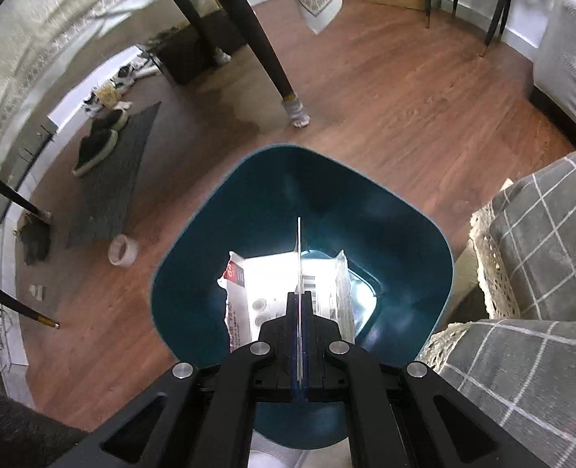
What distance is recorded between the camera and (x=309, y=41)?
77.3 centimetres

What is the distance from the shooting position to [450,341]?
126mm

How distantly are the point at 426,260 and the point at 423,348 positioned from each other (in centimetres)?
8.8

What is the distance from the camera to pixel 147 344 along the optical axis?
487mm

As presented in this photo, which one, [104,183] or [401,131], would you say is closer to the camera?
[401,131]

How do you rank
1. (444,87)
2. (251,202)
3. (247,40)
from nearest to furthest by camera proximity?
(251,202)
(247,40)
(444,87)

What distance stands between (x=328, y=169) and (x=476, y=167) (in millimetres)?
498

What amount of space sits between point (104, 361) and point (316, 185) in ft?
2.356

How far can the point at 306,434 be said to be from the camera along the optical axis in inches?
6.06

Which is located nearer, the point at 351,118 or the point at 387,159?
the point at 387,159

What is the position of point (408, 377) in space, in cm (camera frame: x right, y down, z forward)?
(3.6, 4.4, 6.1)

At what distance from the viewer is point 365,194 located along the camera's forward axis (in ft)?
0.728

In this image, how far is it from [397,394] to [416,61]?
0.966 metres

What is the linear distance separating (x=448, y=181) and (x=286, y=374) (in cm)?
56.9

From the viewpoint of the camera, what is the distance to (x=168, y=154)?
678 mm

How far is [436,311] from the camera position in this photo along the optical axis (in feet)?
0.535

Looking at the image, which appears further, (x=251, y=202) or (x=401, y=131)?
(x=401, y=131)

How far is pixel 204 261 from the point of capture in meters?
0.268

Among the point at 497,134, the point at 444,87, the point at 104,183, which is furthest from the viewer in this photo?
the point at 104,183

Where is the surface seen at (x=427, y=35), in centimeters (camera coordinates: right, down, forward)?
(59.5, -86.8, 70.0)

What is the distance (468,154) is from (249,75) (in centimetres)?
73.7

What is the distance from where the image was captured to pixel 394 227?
0.233 meters

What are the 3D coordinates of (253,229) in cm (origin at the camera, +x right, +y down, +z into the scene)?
(-4.4, -0.6, 31.9)
